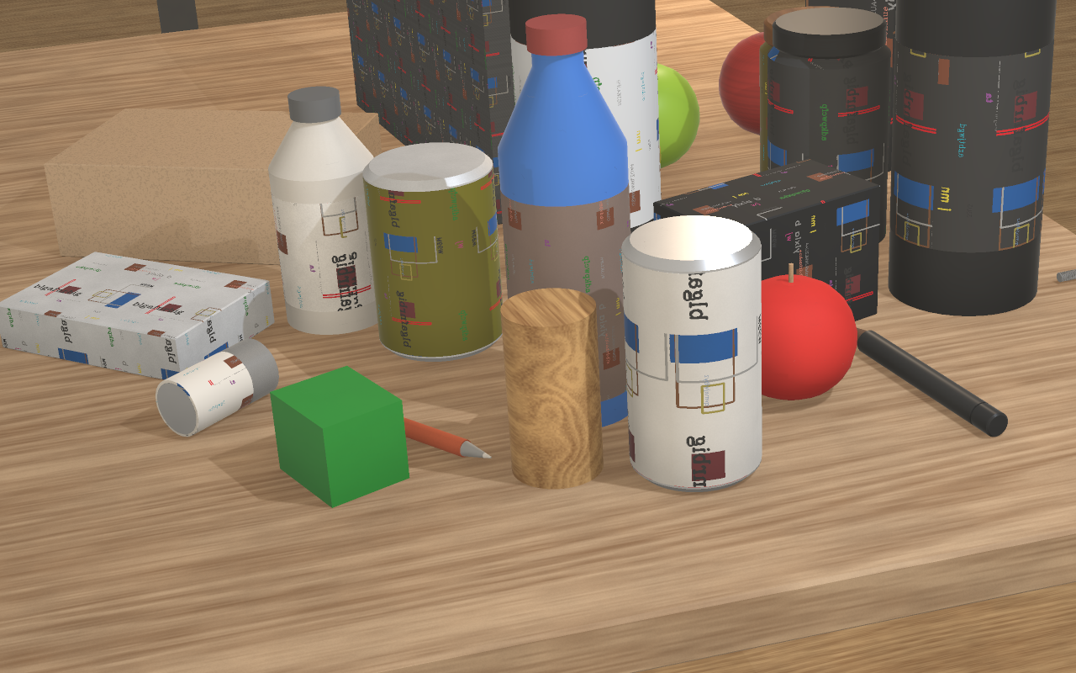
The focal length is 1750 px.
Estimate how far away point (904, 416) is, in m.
0.92
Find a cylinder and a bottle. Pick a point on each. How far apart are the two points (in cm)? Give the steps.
Cylinder: pixel (552, 387), depth ~ 84.3 cm
Bottle: pixel (322, 218), depth ~ 102.1 cm
Gap across the image ~ 16.2 cm
Depth gap = 102.1 - 84.3 = 17.8 cm
Total distance = sqrt(gap across the image**2 + depth gap**2) = sqrt(16.2**2 + 17.8**2) = 24.1 cm
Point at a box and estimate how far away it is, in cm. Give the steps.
Pixel: (134, 315)
Edge pixels: (10, 296), (254, 336)
Size in the image = sqrt((254 - 10)**2 + (336 - 296)**2) = 247 px
True size ~ 15.0 cm
Depth = focal length * true size / size in the image = 1750 * 15.0 / 247 = 106.3 cm
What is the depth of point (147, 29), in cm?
476.7
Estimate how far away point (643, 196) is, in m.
1.07
